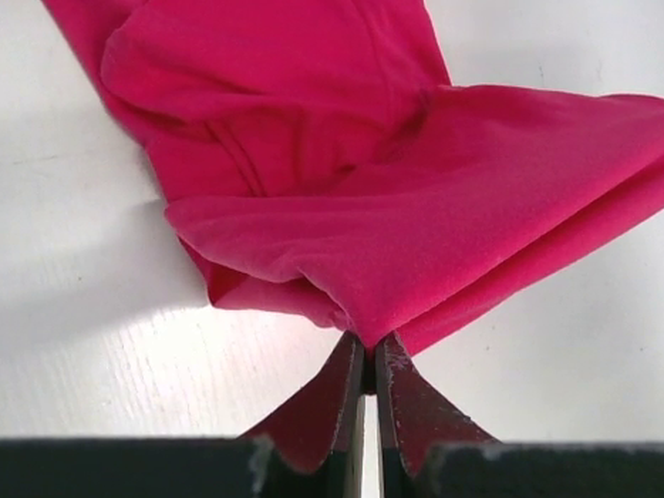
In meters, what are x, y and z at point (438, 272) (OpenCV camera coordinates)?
(0.032, 0.007, 0.164)

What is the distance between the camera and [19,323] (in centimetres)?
25.7

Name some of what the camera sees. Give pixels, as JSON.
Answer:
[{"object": "cloth", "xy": [401, 198]}]

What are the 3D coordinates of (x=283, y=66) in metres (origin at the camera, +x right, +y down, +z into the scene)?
(-0.026, -0.101, 0.319)

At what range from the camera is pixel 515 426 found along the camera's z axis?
0.414 m

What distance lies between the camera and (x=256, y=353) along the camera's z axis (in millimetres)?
313

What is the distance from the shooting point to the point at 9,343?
0.254 m

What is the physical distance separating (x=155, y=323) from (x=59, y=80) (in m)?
0.124

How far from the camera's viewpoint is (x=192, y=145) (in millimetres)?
295

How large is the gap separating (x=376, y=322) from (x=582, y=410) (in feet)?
1.290

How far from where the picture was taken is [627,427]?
49.2 centimetres

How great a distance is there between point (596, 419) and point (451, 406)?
452 mm

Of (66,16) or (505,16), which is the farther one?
(505,16)

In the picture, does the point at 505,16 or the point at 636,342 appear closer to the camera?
the point at 505,16

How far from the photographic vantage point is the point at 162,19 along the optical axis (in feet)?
0.934

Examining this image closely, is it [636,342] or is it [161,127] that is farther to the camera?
[636,342]

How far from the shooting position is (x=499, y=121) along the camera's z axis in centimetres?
31.7

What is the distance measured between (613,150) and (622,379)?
1.104 feet
